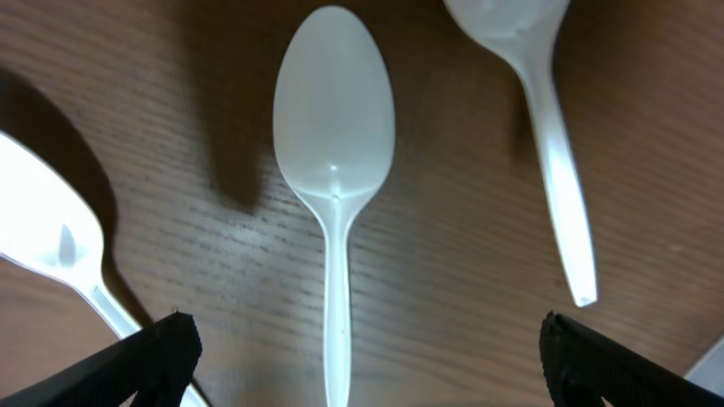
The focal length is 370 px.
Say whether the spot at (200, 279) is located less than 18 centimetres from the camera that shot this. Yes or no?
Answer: Yes
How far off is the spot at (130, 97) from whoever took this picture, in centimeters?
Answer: About 10.8 centimetres
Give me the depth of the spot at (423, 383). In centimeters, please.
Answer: About 17.1 centimetres
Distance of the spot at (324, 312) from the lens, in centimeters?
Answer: About 14.8 centimetres
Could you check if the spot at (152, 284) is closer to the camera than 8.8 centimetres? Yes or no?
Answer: No
